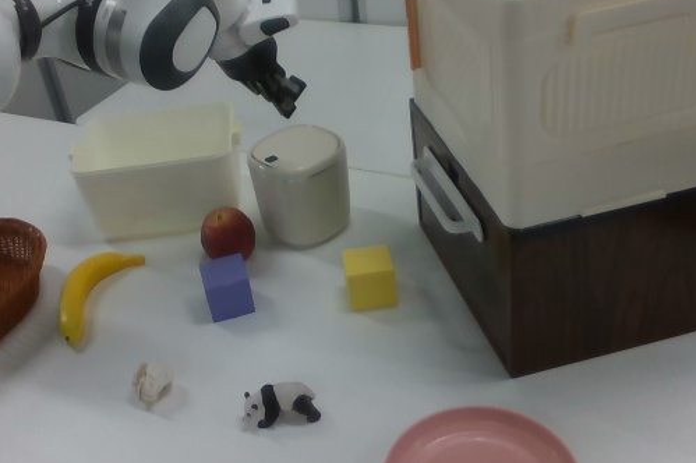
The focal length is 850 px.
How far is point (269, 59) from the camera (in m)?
1.010
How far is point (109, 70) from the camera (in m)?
0.878
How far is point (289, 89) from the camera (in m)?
1.045
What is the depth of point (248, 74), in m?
1.009
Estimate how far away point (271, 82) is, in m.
1.041
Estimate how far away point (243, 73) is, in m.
1.005
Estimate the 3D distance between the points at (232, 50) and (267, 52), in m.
0.057
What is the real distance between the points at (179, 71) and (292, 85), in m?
0.210
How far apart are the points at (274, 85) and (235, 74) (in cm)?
5.7
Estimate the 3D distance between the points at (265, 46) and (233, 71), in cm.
4.9
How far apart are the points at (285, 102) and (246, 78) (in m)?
0.077
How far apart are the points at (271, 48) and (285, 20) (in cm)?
6.9
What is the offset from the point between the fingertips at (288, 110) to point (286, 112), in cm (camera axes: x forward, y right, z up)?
-1.4, -0.1, -0.4
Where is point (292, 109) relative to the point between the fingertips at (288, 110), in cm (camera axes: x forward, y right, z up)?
-1.5, 0.6, 0.0
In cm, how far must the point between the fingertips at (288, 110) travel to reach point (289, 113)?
1.8
